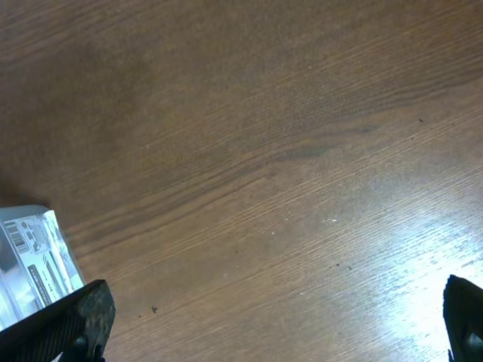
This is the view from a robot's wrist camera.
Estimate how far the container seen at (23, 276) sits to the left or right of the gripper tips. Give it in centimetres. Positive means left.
+15.4
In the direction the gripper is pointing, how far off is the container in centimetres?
8.8
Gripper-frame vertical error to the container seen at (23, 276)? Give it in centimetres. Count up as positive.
-6.9
